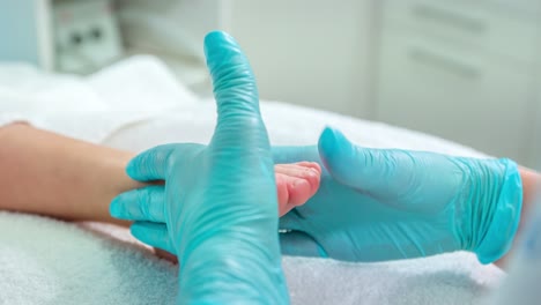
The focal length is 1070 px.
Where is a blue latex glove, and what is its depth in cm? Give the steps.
Pixel: (401, 205)
Opposite edges: (283, 216), (519, 207)
Size in the image = √((519 - 283)² + (216 - 207)²) = 236 px
Real size ≈ 17.6 cm
Depth = focal length × real size / size in the image = 1070 × 17.6 / 236 = 79.8 cm
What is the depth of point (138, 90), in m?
1.155
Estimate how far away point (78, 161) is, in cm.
87.7
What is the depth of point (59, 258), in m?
0.794
